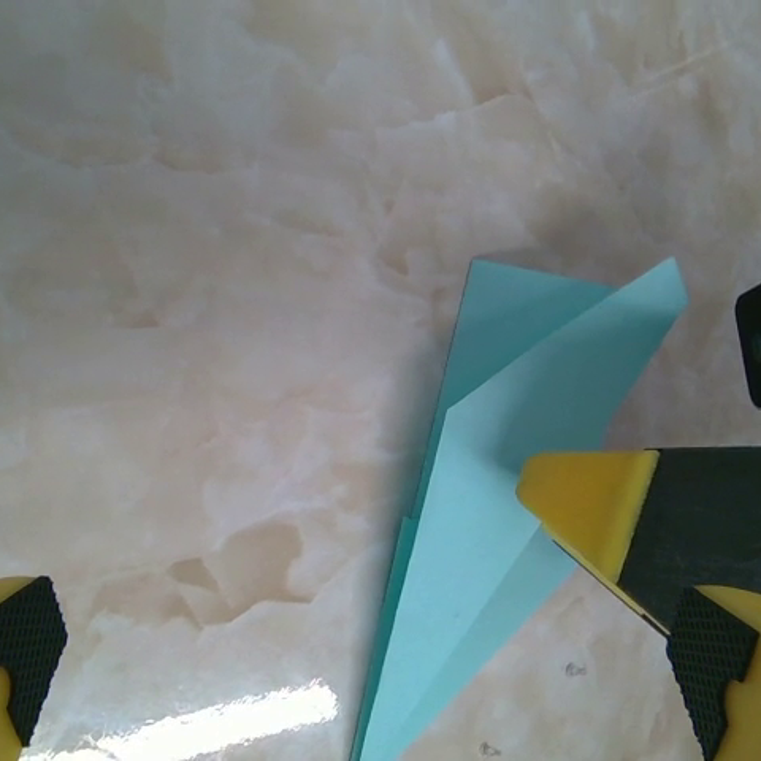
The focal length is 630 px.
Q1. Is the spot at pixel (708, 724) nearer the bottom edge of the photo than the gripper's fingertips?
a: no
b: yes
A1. b

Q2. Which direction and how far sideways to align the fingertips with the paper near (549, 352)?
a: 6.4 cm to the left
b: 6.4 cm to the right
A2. b

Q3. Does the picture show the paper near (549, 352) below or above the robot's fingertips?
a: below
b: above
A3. b

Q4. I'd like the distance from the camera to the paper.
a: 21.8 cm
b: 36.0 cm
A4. a

